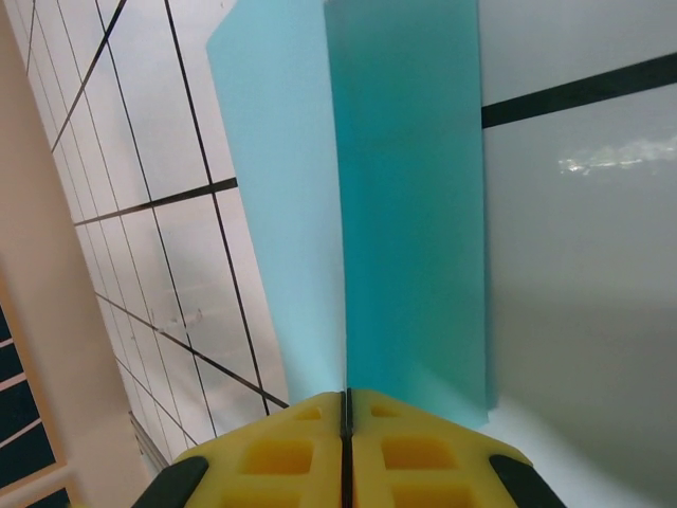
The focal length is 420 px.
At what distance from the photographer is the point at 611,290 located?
70 mm

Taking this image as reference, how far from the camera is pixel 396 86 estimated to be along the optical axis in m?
0.09

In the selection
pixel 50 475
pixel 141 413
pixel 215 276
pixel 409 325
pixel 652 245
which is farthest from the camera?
pixel 50 475

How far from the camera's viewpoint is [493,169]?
81mm

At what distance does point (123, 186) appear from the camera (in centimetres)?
30.9

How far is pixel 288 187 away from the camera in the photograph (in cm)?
13.6

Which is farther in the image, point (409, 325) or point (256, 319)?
point (256, 319)

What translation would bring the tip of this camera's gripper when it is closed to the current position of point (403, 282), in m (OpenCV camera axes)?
(0.015, -0.028, 0.014)

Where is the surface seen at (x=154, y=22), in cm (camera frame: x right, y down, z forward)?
(-8.2, -10.5, 18.5)

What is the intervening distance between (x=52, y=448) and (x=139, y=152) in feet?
1.93

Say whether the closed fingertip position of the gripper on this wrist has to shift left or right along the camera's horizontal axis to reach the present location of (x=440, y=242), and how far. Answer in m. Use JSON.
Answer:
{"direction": "right", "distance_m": 0.021}

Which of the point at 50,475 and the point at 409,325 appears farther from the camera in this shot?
the point at 50,475

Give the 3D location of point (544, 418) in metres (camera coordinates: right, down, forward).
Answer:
(0.043, 0.033, 0.087)

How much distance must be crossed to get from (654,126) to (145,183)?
264 mm

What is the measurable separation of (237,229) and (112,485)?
706 mm

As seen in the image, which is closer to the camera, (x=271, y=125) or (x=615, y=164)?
(x=615, y=164)

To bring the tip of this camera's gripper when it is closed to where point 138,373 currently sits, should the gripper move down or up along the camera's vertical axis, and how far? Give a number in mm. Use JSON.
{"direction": "down", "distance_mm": 102}

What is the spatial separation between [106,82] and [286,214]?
0.21 m

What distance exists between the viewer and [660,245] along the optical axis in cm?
6.3

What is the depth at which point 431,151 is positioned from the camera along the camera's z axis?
90 mm

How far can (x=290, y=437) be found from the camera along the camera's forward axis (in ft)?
0.23

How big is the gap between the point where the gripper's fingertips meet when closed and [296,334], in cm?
6.8

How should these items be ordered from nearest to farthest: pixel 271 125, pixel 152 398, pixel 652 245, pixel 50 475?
pixel 652 245, pixel 271 125, pixel 152 398, pixel 50 475

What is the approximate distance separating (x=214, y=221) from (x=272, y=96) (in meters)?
0.08

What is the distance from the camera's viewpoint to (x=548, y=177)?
7.3cm

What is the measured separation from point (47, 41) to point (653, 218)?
49.2 centimetres

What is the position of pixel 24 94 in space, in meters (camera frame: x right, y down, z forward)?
(-0.433, -0.227, 0.573)
